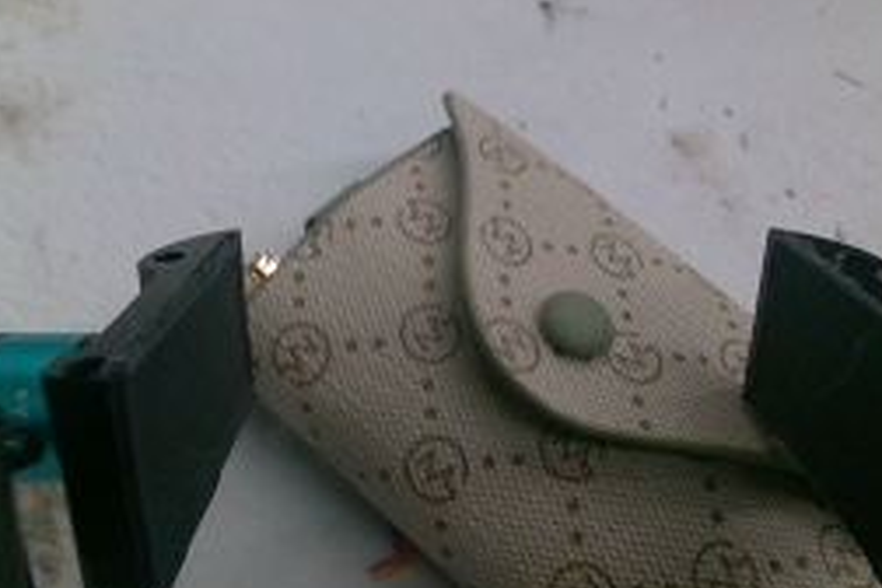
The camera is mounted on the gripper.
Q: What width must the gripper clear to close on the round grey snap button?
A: Around 10 mm across.
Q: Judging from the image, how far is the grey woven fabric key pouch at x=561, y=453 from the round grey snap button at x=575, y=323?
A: It comes to 17 mm.
